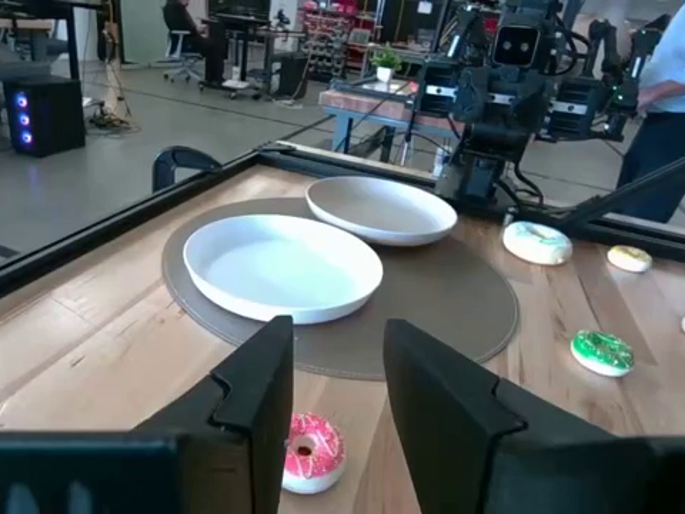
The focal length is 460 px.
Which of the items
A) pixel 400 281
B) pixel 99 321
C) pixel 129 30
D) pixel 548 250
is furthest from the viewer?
pixel 129 30

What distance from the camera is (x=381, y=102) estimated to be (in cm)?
184.1

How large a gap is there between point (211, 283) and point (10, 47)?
13.164 feet

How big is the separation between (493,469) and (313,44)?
4.902 metres

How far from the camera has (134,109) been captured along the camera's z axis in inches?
171.48

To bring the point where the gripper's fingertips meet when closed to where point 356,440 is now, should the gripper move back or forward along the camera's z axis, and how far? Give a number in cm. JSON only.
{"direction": "forward", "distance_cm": 19.9}

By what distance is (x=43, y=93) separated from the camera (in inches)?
118.19

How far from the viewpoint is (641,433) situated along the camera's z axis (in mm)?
363

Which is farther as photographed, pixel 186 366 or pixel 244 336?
pixel 244 336

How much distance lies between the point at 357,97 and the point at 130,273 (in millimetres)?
1567

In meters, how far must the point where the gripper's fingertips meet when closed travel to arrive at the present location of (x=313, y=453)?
0.201

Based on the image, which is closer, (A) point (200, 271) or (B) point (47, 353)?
(B) point (47, 353)

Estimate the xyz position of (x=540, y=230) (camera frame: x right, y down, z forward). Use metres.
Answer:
(0.267, -0.036, 0.650)

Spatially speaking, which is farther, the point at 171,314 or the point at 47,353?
the point at 171,314

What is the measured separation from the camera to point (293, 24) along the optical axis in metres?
4.540

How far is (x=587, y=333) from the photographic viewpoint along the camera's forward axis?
453mm

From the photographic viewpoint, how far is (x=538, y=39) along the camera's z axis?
53.4 centimetres

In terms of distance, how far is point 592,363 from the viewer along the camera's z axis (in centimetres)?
42.5

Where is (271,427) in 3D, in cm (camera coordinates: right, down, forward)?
(-1.1, 2.6, 7.1)

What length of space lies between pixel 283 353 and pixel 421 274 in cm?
46.3

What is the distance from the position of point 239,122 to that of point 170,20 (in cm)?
134.1

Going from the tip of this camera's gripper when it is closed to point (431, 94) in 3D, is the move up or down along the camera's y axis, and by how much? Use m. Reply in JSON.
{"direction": "up", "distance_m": 0.222}

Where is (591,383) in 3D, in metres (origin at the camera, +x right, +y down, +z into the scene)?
(0.212, 0.108, 0.410)

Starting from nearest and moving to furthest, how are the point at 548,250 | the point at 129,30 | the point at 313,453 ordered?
the point at 313,453, the point at 548,250, the point at 129,30

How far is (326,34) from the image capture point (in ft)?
14.432

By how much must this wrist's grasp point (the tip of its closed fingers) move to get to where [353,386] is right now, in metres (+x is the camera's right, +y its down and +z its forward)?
(0.006, 0.079, 0.245)

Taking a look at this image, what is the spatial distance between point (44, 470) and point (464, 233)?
2.222 ft
